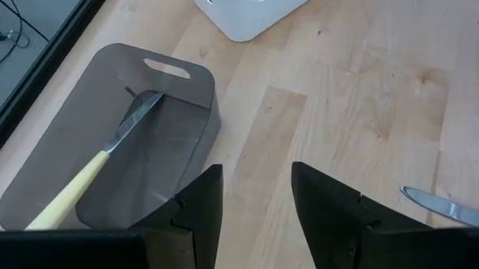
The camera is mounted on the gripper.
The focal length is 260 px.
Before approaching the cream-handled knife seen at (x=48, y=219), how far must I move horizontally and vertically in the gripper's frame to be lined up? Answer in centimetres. Left: 16.0 centimetres, down: 9.0 centimetres
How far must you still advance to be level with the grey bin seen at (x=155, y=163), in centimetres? Approx. 17.2 centimetres
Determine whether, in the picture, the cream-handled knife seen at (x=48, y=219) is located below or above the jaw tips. Below
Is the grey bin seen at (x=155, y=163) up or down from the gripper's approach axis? Down
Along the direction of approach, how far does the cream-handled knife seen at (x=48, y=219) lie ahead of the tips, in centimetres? Approx. 7.8 centimetres
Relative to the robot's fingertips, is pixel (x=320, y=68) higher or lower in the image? Higher
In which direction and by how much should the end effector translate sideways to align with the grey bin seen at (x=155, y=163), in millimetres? Left: 97 millimetres
